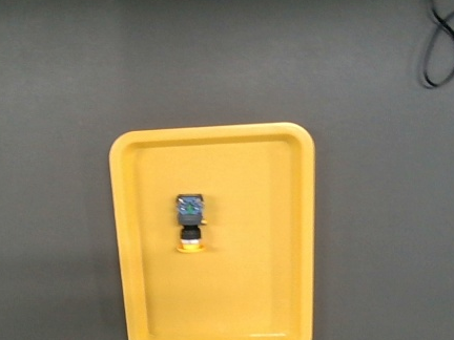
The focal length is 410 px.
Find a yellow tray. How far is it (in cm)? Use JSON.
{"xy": [234, 300], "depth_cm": 60.1}
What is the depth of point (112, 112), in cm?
55.5
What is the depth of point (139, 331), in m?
0.604
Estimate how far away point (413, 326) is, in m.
0.587
